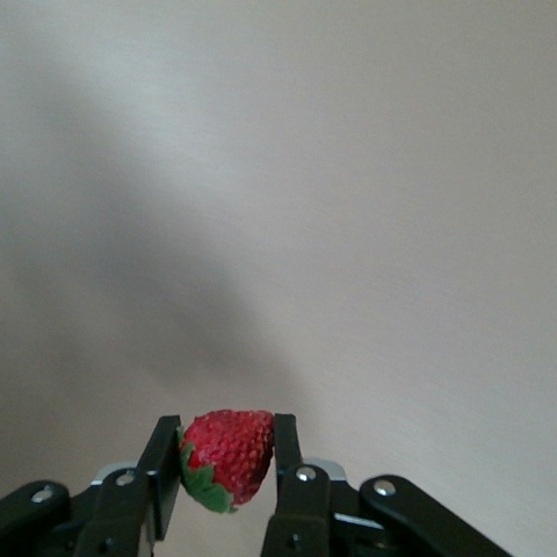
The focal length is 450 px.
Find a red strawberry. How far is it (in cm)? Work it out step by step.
Position in the image: (226, 455)
Edges: (225, 410), (225, 512)
Size in the image = 512 − 410 = 102 px
True size ≈ 3.2 cm
Depth = focal length × true size ÷ size in the image = 450 × 3.2 ÷ 102 = 14.1 cm
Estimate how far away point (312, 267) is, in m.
0.24
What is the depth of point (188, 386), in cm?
23.1
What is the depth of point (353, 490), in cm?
12.1
